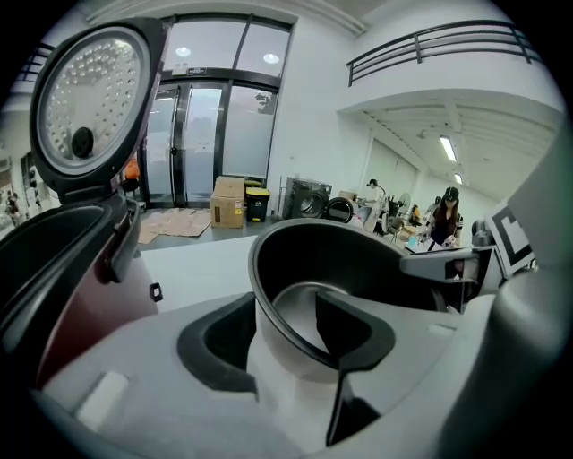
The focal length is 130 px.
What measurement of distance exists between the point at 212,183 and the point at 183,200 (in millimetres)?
696

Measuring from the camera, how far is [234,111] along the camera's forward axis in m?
1.905

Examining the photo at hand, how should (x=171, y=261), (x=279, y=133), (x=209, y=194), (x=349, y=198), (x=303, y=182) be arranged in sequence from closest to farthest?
(x=171, y=261) < (x=303, y=182) < (x=279, y=133) < (x=209, y=194) < (x=349, y=198)

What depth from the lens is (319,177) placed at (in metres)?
2.673

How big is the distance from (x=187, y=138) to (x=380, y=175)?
4698mm

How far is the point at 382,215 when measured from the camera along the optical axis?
238.3cm

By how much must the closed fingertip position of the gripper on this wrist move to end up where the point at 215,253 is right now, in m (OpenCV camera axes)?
(-0.200, 0.017, 0.235)

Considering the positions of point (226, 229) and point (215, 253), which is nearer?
point (215, 253)

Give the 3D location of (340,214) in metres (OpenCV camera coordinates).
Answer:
(0.851, -0.198, 1.978)

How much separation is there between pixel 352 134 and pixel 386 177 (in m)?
1.898

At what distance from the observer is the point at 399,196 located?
3.949 m

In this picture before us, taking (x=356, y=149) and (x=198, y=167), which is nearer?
(x=198, y=167)

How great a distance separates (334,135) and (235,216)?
2.473 metres

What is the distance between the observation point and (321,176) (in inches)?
105.51

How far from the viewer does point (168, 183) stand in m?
2.046

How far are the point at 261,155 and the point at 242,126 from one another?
2.157 ft

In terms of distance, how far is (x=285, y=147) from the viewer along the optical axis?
7.328 feet

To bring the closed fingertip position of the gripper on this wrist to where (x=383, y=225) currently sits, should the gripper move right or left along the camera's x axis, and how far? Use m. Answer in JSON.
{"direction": "right", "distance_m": 1.968}

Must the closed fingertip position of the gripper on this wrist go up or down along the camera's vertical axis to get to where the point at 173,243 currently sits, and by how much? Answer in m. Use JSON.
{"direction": "down", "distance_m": 0.143}

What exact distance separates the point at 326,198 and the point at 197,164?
7.796 ft

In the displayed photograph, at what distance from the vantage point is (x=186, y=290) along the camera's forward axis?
224 millimetres

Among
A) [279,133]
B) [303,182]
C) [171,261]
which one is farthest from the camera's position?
[279,133]

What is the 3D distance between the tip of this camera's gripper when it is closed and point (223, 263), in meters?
0.269

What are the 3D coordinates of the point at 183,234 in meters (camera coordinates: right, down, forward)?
(-1.381, 0.093, 1.593)

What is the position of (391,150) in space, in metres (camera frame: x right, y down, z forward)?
(3.090, -2.251, 2.993)

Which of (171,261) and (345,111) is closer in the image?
(171,261)

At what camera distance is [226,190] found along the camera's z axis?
199.3 cm
